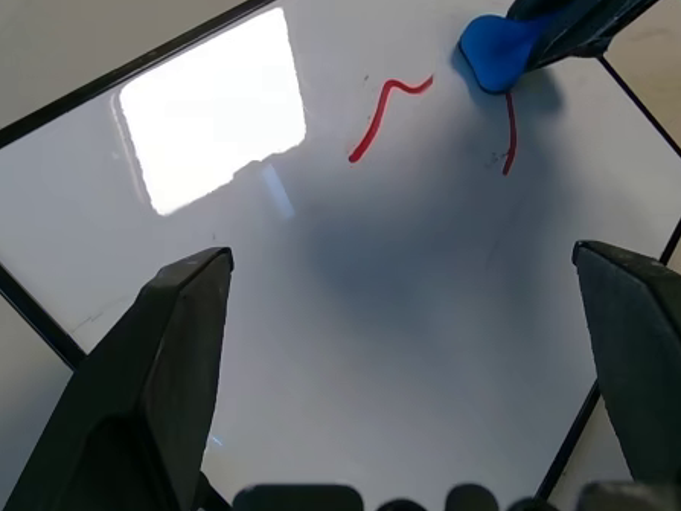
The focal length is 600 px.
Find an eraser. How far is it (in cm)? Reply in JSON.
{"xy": [498, 49], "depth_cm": 27.3}
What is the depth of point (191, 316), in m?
0.098
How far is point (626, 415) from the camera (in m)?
0.098
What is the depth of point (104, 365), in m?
0.081
